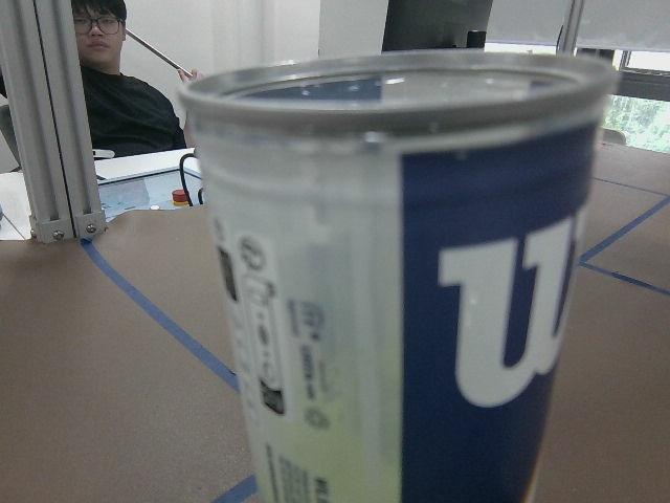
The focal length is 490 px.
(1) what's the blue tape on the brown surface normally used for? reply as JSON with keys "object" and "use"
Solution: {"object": "blue tape", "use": "marking out lines or areas on a surface"}
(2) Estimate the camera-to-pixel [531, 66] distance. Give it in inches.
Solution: 8.2
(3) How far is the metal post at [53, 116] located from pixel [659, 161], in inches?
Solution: 43.8
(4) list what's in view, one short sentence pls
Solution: A clear and navy can with a metal rim, a brown surface with blue tape lines, a metal post, a seated person in glasses, a red button and a window.
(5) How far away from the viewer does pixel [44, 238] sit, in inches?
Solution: 19.4
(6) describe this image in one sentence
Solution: A close-up of a clear and navy can with a big white letter on it, standing on a brown surface marked with blue tape, while a person in a black shirt sits in the background.
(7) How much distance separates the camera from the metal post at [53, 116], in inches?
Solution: 18.4
